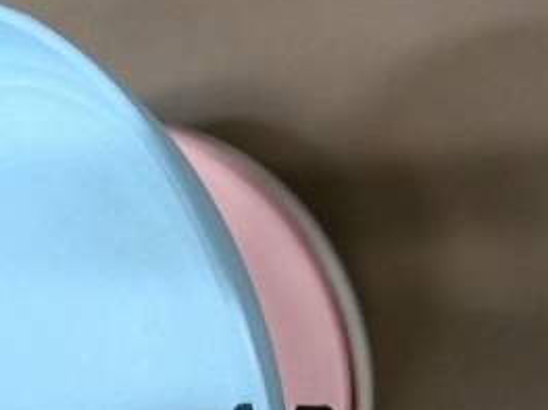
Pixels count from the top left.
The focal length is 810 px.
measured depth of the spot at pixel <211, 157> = 297 mm
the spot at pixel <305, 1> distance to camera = 310 mm
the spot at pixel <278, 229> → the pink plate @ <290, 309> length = 28 mm
